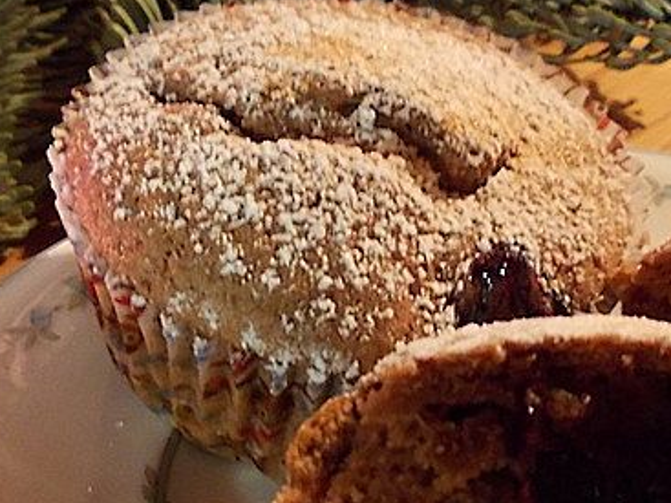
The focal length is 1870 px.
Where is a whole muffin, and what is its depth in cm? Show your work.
Location: (326, 200)
Edge pixels: (74, 244), (622, 150)
Span in pixels = √((622 − 74)² + (244 − 150)²) = 556 px
Real span ≈ 6.5 cm
Distance = focal length × real span / span in pixels = 1870 × 6.5 / 556 = 21.9 cm
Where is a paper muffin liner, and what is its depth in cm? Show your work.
Location: (240, 377)
Edge pixels: (136, 388), (613, 119)
Span in pixels = √((613 − 136)² + (388 − 119)²) = 548 px
Real span ≈ 6.5 cm
Distance = focal length × real span / span in pixels = 1870 × 6.5 / 548 = 22.2 cm
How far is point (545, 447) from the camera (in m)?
0.181
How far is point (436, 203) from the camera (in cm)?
21.5
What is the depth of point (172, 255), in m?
0.216
